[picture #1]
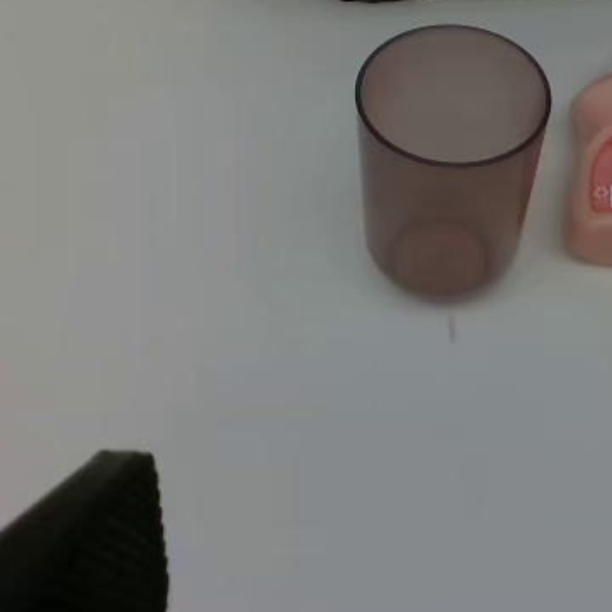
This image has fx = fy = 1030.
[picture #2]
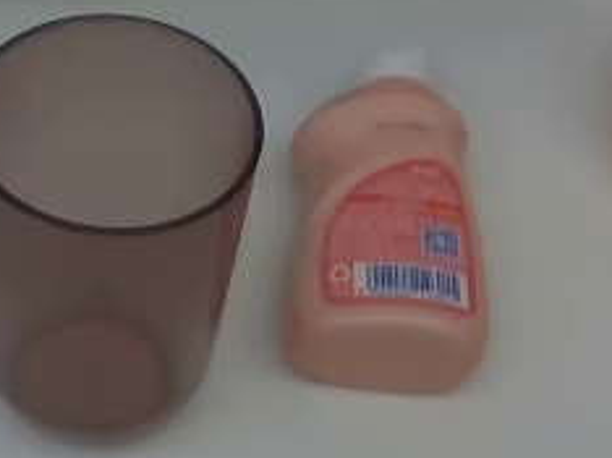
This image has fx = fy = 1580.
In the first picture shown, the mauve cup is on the right.
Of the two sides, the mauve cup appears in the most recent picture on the left.
